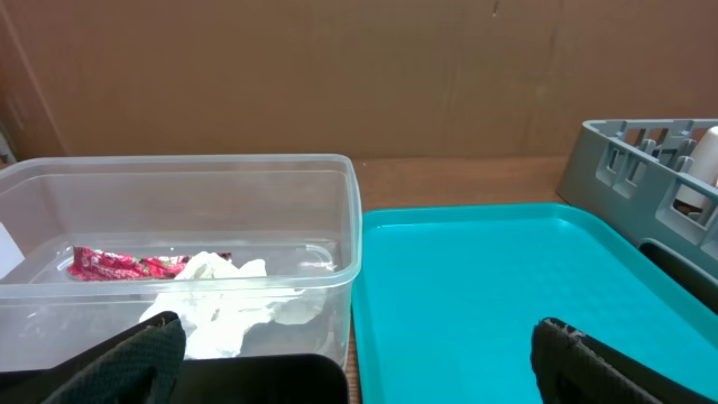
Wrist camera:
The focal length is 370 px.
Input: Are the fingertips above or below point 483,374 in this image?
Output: Above
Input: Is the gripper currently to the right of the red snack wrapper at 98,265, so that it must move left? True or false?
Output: True
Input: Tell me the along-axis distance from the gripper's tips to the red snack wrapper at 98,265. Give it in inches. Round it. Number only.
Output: 7
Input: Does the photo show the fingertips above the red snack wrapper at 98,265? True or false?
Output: False
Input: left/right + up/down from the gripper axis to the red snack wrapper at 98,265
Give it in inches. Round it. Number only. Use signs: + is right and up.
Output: -9, -4
